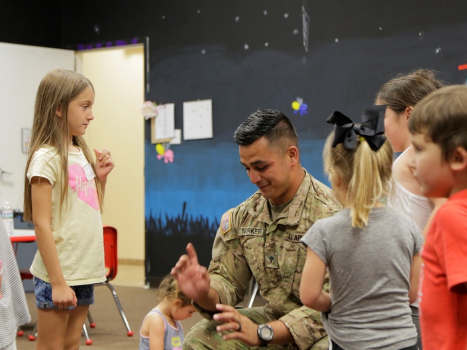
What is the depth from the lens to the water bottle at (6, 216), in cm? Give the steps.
Edge pixels: (8, 201), (9, 235)
Real size across the view ≈ 24.2 cm
Size in pixels = √((9 - 8)² + (235 - 201)²) = 34 px
Focal length ≈ 710 px
Distance from the camera = focal length · real size / size in pixels = 710 · 24.2 / 34 = 505.4 cm
